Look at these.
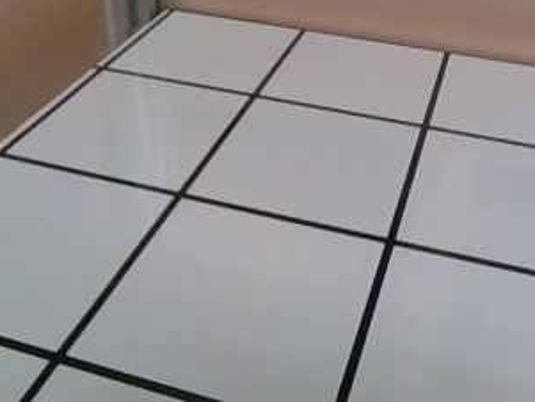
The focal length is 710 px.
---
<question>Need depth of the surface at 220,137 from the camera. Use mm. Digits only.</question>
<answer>376</answer>
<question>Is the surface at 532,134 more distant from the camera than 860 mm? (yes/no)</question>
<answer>no</answer>
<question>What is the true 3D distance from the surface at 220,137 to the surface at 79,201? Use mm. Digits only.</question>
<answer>84</answer>
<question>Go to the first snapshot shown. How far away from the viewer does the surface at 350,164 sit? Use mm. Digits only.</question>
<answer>356</answer>
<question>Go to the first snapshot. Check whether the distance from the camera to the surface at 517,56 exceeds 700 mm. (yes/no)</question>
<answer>no</answer>
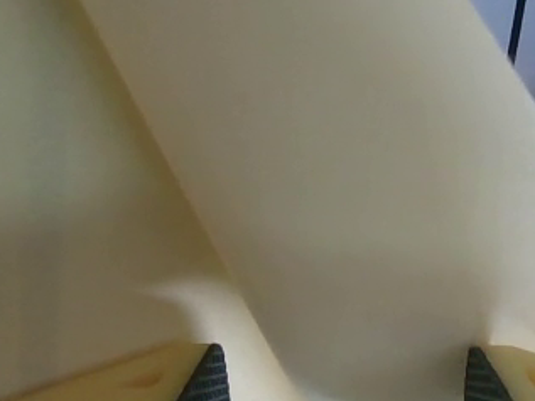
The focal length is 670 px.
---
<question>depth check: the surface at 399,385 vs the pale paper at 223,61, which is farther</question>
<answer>surface at 399,385</answer>
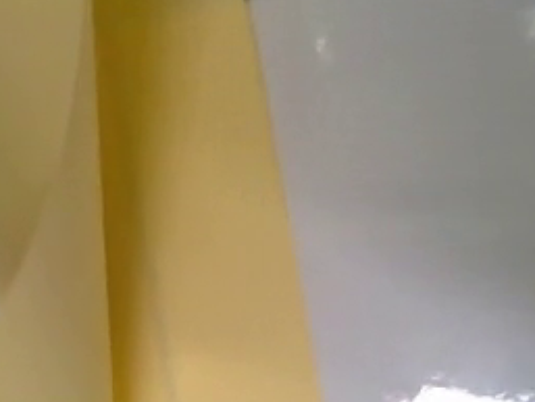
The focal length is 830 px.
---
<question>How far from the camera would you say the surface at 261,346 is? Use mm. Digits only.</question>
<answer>147</answer>
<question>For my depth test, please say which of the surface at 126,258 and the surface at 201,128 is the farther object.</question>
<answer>surface at 126,258</answer>
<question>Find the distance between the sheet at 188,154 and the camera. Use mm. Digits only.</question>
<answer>147</answer>
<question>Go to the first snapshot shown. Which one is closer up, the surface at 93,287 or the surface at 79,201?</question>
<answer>surface at 93,287</answer>
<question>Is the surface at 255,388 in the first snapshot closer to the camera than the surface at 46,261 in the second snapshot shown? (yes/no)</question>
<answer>no</answer>
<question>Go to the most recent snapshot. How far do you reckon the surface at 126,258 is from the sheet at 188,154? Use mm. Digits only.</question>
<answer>30</answer>
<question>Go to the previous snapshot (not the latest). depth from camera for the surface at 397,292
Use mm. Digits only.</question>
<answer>95</answer>
